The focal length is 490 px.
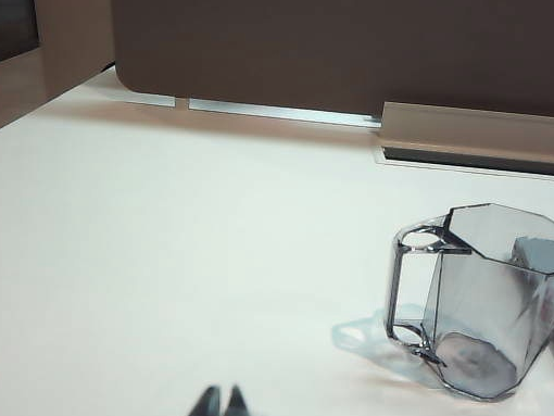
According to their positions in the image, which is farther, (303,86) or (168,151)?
(303,86)

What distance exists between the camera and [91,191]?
1.711 ft

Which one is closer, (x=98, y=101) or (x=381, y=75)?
(x=381, y=75)

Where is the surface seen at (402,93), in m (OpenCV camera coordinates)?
(0.188, -0.171, 0.743)

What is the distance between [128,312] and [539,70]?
64.7cm

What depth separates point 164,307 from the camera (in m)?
0.36

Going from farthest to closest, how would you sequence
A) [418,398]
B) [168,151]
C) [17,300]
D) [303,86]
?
[303,86] > [168,151] > [17,300] > [418,398]

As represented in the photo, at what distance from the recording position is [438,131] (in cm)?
73.6

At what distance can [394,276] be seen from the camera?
0.30 meters

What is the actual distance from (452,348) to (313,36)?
0.54 metres

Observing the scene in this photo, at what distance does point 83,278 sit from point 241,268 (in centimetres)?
12.6

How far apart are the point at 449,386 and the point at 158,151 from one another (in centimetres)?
45.5

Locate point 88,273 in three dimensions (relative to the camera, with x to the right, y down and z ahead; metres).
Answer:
(-0.151, 0.052, 0.395)

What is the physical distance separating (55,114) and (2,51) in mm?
3018

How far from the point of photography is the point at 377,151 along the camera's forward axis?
698mm

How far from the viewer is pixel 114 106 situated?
79.1cm

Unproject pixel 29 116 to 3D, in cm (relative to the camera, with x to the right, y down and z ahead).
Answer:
(-36.0, -13.3, 71.8)

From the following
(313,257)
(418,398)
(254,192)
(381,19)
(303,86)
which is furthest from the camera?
(303,86)

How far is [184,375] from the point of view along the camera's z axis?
30.9cm

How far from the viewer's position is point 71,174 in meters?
0.56

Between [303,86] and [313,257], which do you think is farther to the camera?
[303,86]

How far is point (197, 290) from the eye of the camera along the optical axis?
385 mm

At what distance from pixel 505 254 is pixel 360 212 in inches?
8.26
